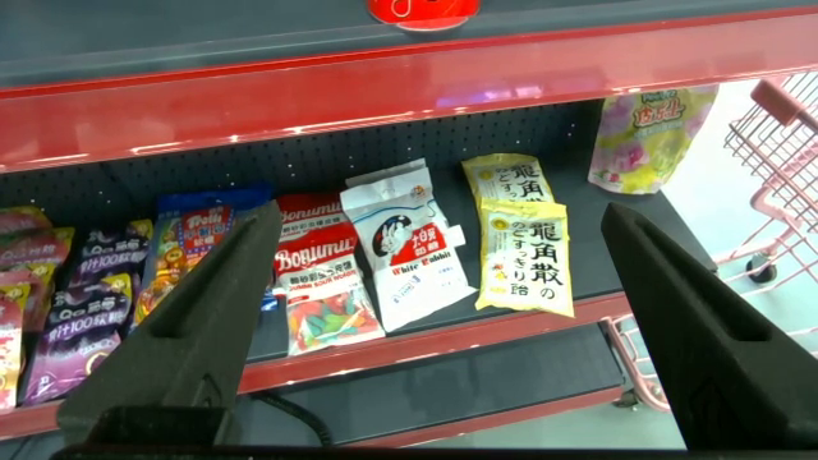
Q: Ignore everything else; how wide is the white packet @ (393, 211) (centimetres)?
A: approximately 11.8 cm
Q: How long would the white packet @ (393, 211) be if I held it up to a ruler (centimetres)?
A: approximately 20.7 cm
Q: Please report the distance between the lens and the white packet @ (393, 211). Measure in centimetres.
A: approximately 62.1 cm
